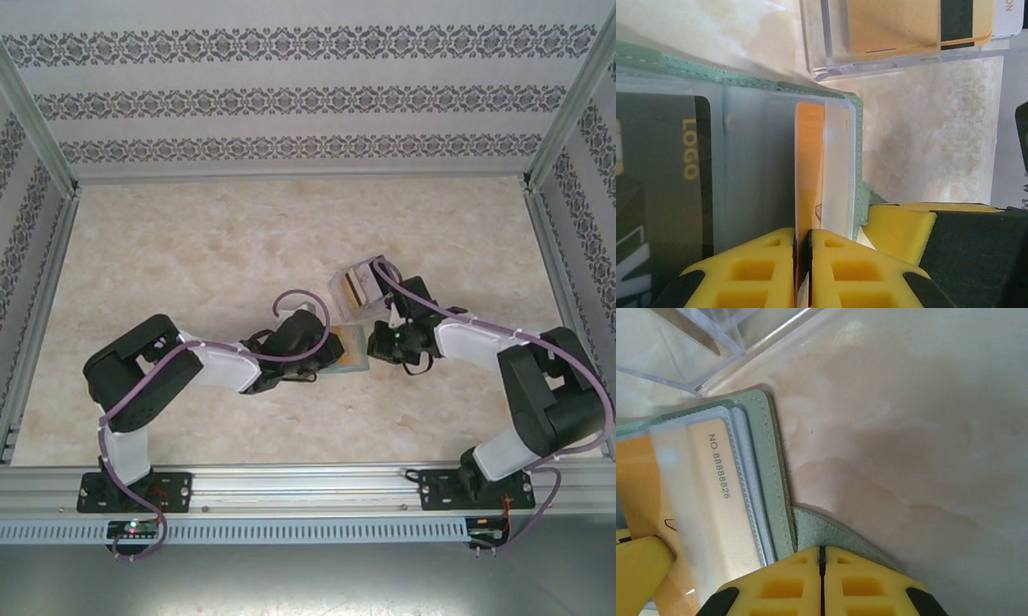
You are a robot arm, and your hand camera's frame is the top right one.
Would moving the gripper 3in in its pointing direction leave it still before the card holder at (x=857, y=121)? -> No.
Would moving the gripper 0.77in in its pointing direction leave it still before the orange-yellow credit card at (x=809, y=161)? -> No.
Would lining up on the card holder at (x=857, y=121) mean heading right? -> Yes.
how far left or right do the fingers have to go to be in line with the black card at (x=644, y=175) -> Approximately 37mm to the left.
